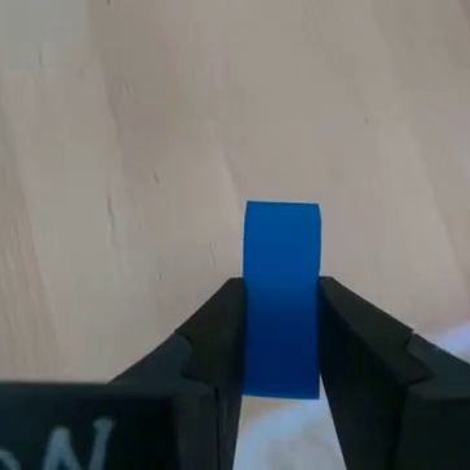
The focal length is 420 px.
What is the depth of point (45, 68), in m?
0.203
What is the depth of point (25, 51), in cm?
20.4
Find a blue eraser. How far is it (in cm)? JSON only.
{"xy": [281, 256], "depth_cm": 10.3}
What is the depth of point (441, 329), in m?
0.194
